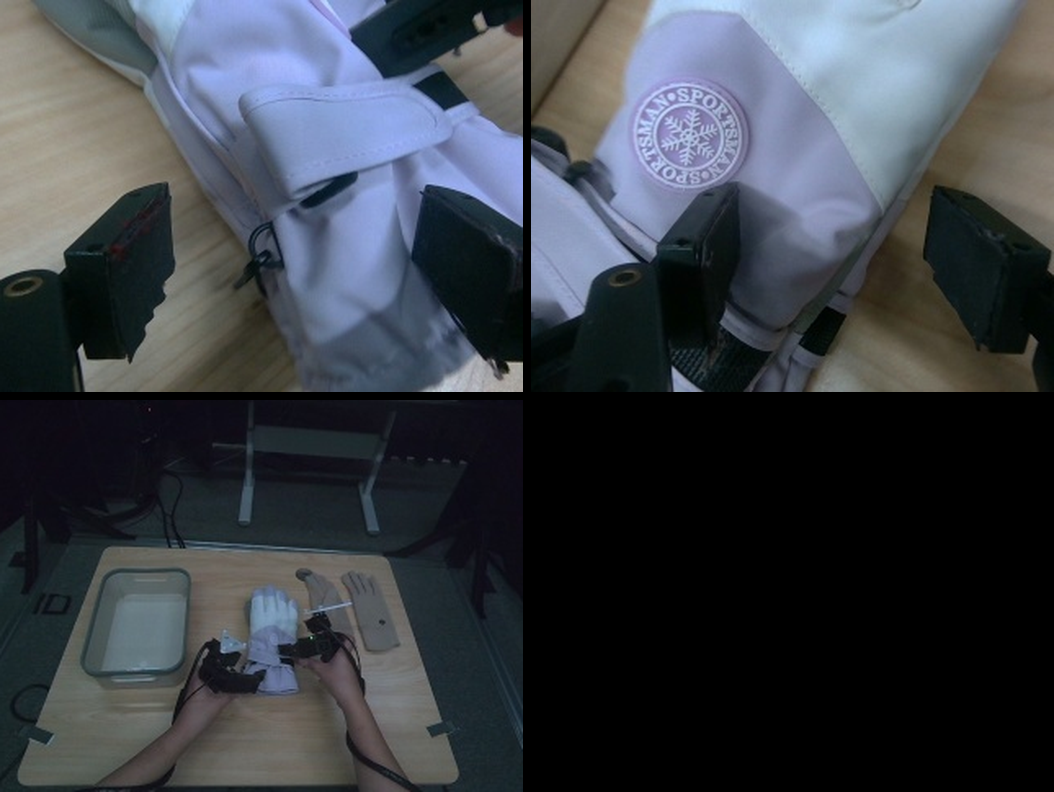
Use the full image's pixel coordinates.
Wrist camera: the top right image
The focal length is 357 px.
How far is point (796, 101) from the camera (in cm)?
9.4
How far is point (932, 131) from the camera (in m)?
0.10
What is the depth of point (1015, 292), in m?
0.07
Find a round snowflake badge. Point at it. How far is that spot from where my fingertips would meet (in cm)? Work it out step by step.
Where the fingertips would meet: pixel (826, 216), depth: about 11.2 cm
Round snowflake badge: pixel (691, 136), depth: about 9.6 cm
Ahead = object depth - fingertip depth = 9.6 - 11.2 = -1.6 cm
Right of the fingertips: about -3.8 cm
Down from the fingertips: about -2.3 cm
Straight-line distance = sqrt(ahead^2 + right^2 + down^2) = sqrt((-1.6)^2 + (-3.8)^2 + (-2.3)^2) = 4.7 cm
